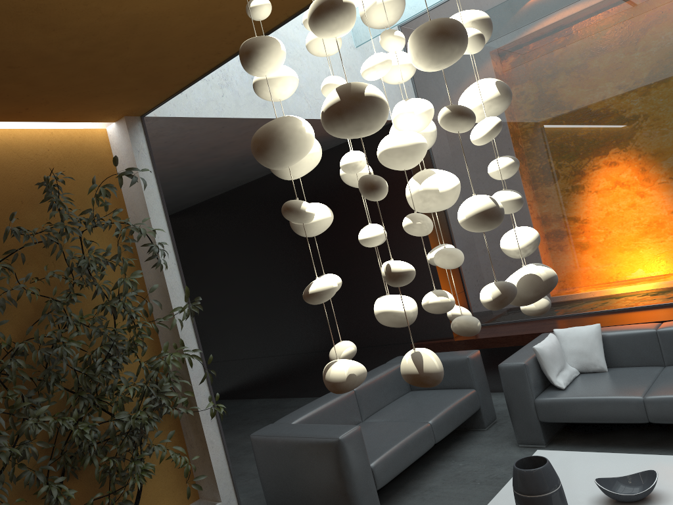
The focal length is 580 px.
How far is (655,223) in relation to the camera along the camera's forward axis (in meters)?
5.22

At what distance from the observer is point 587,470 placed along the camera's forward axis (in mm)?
3526

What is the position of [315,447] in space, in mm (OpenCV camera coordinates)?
(-140, 1275, 3813)

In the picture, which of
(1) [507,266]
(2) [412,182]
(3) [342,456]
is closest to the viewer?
(2) [412,182]

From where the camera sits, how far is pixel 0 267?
10.4 feet

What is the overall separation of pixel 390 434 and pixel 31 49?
3.34 meters

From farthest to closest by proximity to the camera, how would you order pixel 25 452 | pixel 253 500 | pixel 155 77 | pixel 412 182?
pixel 253 500
pixel 155 77
pixel 25 452
pixel 412 182

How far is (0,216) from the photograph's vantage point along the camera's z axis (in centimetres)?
337

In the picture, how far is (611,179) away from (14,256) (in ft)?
16.0

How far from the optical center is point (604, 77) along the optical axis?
17.3 feet

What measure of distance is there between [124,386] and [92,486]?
63cm

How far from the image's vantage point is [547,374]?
14.4 ft

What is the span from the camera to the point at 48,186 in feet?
11.0

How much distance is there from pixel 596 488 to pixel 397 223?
3.63 metres

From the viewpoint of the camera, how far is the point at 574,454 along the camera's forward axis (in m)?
3.79

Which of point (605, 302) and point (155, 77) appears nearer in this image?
point (155, 77)

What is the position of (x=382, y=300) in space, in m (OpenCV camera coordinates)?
(0.12, 0.12, 1.51)

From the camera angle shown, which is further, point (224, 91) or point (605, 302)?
point (605, 302)

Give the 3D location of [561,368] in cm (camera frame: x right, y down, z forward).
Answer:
(172, 89, 445)

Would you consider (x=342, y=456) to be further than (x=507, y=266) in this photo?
No

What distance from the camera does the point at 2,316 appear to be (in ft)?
10.8

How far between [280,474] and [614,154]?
403 centimetres

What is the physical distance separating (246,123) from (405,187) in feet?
7.07
